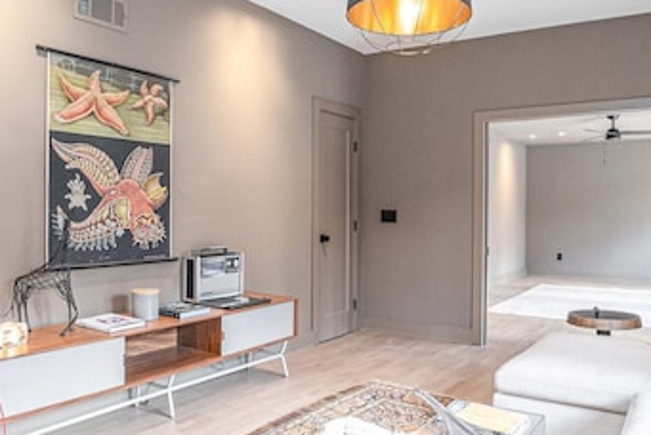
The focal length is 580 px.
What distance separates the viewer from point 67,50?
3409 millimetres

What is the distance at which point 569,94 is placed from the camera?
4945 mm

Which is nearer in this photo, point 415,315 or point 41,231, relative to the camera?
point 41,231

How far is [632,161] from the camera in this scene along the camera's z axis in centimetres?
997

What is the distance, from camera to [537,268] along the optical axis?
10900mm

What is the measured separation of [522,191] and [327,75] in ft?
21.7

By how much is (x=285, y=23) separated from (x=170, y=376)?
10.00ft

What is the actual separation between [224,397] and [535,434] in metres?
2.13

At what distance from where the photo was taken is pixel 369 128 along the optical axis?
19.8 feet

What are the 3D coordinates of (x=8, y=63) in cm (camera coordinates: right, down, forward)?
(-167, -81, 314)

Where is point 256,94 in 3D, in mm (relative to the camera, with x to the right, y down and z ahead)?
(-546, -994, 4697)

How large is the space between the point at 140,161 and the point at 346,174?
254 cm

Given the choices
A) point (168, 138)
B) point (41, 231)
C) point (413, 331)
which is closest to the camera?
point (41, 231)

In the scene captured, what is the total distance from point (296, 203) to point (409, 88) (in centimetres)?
172

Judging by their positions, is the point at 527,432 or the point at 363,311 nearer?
the point at 527,432

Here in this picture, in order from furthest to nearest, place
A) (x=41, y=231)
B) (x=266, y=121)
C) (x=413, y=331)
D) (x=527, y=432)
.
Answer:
1. (x=413, y=331)
2. (x=266, y=121)
3. (x=41, y=231)
4. (x=527, y=432)

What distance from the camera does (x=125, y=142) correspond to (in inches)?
144

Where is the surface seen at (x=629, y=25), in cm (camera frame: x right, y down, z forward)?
(252, -159, 469)

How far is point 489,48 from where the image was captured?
534 centimetres

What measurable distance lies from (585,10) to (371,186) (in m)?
2.55

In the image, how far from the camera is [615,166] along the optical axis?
33.2 ft

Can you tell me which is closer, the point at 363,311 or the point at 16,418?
the point at 16,418

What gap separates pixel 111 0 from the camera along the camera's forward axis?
3623 millimetres
